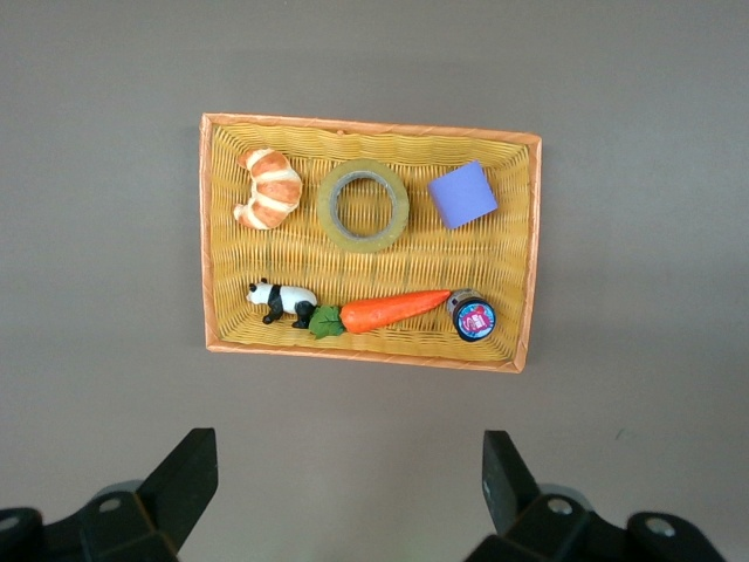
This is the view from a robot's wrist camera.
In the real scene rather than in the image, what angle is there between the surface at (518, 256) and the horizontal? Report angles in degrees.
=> 67
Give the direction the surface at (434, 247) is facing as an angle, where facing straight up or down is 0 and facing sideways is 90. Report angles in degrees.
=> 2
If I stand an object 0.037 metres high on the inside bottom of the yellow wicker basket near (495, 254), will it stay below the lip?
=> yes
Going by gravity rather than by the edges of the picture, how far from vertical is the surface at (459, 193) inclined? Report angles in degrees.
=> 84
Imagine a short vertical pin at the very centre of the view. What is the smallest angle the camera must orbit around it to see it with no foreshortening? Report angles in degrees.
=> 82
